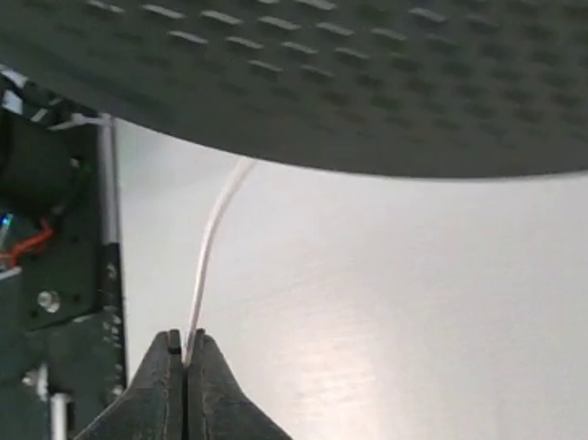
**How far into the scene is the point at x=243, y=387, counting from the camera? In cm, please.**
Its depth is about 35.7 centimeters.

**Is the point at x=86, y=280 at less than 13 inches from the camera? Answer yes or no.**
No

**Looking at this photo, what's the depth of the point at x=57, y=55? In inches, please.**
Looks like 3.0 inches.

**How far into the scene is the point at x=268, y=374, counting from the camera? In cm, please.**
It's about 35.2 centimeters away.

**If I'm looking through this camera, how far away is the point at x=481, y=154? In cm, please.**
Roughly 9.9 centimeters from the viewpoint.

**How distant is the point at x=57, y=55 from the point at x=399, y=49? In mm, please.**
My estimate is 37 millimeters.

